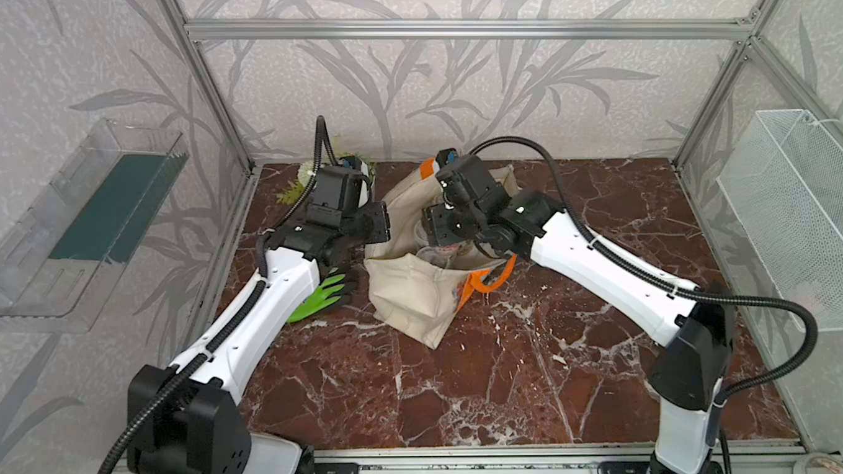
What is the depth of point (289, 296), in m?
0.53
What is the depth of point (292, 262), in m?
0.54
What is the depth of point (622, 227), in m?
1.10
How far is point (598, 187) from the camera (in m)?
1.19
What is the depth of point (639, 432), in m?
0.82
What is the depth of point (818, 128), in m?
0.78
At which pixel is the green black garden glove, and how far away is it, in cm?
(322, 298), 96.1 cm
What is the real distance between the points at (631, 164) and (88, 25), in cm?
121.3
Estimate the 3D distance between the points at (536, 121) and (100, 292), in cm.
96.4
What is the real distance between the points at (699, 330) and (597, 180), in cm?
77.2
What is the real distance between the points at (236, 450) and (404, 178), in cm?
52.9
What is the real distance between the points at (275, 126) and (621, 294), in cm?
98.0
